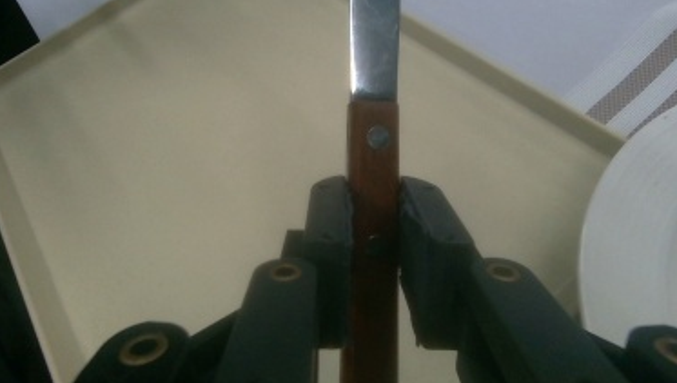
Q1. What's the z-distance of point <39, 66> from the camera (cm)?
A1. 30.6 centimeters

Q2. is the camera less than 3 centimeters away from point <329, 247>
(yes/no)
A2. no

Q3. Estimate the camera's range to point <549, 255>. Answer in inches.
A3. 7.1 inches

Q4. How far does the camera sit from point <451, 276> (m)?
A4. 0.072 meters

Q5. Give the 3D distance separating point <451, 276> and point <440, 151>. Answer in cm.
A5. 15.1 centimeters

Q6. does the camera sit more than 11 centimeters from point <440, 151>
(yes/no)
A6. yes

